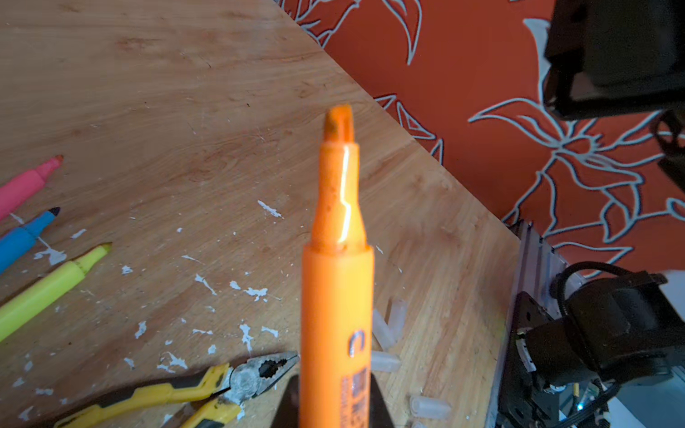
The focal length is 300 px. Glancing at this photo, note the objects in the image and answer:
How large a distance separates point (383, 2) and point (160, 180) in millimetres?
554

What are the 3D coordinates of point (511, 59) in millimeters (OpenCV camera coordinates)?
(290, -250, 548)

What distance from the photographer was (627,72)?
97mm

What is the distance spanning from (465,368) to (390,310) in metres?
0.102

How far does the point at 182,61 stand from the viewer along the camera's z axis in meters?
0.383

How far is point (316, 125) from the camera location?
1.501 ft

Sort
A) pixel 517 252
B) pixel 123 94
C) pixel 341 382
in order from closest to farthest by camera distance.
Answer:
pixel 341 382 < pixel 123 94 < pixel 517 252

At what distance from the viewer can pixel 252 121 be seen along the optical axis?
0.389 meters

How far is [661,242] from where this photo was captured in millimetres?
553

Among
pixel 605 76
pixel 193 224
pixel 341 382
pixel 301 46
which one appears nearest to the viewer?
pixel 341 382

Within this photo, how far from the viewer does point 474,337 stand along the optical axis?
1.210 feet

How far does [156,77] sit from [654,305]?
553 millimetres

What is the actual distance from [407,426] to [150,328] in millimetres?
221

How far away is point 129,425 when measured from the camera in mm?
175

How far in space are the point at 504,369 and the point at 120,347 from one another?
1.261 feet

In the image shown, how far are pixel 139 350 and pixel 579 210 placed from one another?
70.1 centimetres

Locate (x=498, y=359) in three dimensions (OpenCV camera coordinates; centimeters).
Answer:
(18.2, 16.0, 37.0)

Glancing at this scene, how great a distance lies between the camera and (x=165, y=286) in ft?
0.746

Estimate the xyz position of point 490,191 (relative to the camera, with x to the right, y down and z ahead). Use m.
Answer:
(0.306, -0.043, 0.654)

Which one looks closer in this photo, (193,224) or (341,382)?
(341,382)

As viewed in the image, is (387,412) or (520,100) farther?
(520,100)

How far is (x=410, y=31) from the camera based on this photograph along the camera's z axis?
1.997ft

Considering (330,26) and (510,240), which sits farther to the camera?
(330,26)
